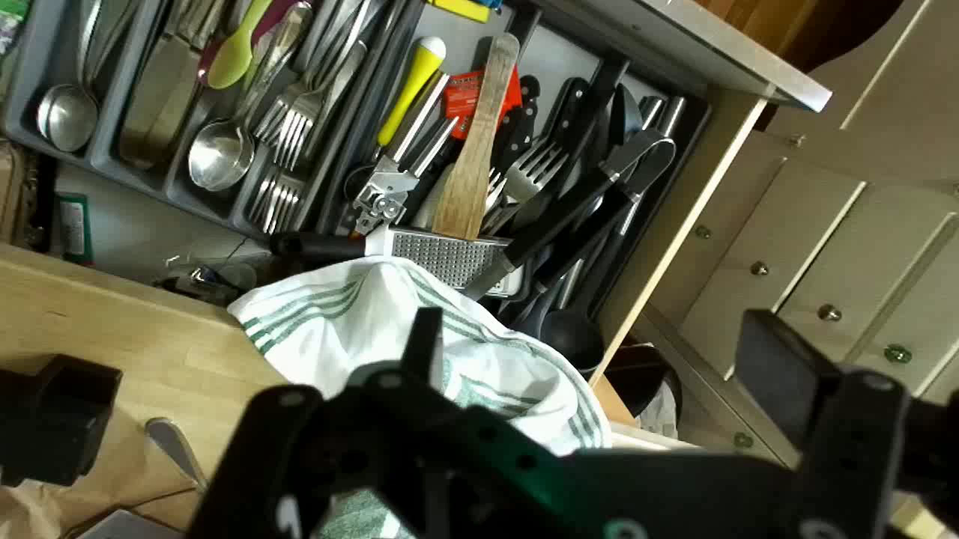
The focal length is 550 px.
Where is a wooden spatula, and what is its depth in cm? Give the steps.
Location: (461, 208)
Opposite edges: (453, 236), (511, 34)
Apparent size = sqrt((511 - 453)**2 + (236 - 34)**2) = 210 px
Actual size ~ 20.7 cm
Distance = focal length * actual size / apparent size = 550 * 20.7 / 210 = 54.2 cm
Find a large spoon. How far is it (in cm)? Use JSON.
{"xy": [221, 150], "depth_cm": 51.9}
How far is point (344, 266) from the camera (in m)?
0.543
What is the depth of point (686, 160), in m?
0.603
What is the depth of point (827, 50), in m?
1.261
